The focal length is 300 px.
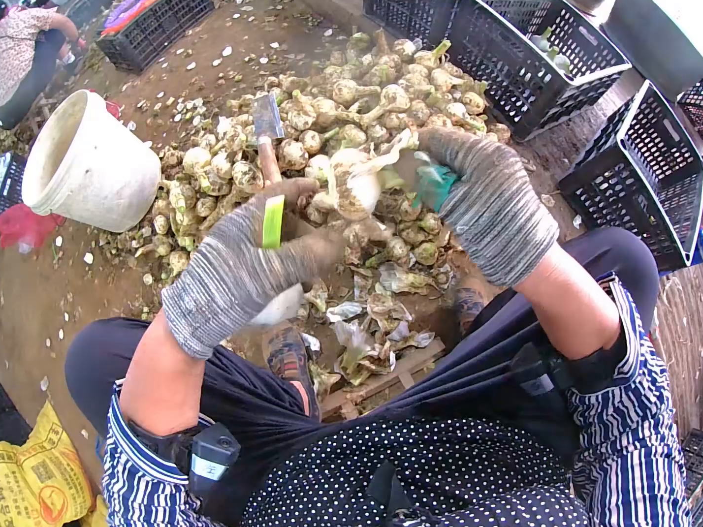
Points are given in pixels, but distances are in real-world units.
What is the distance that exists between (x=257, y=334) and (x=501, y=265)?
1.826 feet

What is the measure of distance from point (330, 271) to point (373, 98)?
36.6 cm

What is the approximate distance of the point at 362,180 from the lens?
0.656ft

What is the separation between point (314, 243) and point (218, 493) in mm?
296

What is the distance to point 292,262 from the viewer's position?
18.4cm

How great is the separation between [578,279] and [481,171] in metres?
0.098

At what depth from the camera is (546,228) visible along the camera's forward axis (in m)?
0.155

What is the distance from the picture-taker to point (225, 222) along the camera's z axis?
0.192 m

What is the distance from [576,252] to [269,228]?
0.297 metres

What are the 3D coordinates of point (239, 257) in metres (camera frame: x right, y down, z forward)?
(-0.070, -0.004, 0.181)

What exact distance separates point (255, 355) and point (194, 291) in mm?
498

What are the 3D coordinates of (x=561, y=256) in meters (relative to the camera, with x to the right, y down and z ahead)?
(0.139, -0.006, 0.166)

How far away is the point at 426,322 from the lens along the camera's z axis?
0.635 m

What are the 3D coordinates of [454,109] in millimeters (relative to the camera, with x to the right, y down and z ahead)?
(190, -288, 487)

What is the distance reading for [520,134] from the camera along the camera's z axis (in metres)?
0.557

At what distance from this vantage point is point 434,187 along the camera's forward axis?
0.177 meters

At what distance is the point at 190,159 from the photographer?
511 millimetres

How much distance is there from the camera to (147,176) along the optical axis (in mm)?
601
